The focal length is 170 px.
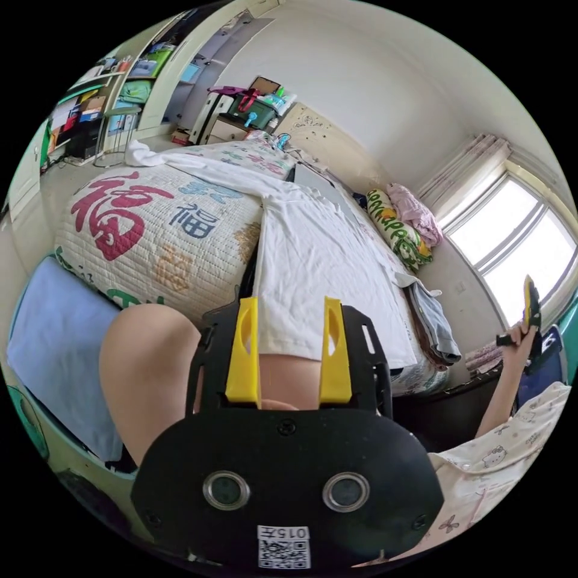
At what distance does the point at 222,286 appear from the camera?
11.36 inches

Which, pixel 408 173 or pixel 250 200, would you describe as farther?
pixel 408 173

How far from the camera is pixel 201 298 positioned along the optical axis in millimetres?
287

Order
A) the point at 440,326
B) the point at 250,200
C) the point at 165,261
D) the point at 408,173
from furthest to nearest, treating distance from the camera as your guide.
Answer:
1. the point at 408,173
2. the point at 440,326
3. the point at 250,200
4. the point at 165,261

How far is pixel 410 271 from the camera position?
1597 millimetres

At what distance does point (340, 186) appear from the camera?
192.2 cm

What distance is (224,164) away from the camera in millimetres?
488

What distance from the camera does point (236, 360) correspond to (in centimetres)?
7.4

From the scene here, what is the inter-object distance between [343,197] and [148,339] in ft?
5.626

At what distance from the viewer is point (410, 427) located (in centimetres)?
66.0

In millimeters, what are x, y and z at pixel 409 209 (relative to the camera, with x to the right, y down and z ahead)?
(1240, -900, 1370)

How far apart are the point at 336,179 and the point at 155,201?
2.481 metres

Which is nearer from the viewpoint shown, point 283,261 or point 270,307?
point 270,307

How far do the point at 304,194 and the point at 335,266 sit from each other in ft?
1.433

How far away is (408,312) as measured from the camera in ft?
2.444

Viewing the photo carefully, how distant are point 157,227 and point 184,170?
0.894 feet

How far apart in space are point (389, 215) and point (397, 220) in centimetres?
12.7

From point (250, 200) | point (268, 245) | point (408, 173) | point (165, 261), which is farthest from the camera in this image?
point (408, 173)

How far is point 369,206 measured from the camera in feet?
6.111

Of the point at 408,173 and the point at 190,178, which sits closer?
the point at 190,178

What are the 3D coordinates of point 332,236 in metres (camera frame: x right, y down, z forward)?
(0.149, -0.210, 0.569)

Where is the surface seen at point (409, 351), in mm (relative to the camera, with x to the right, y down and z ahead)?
(404, 189, 469)

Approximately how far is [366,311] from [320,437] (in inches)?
17.31
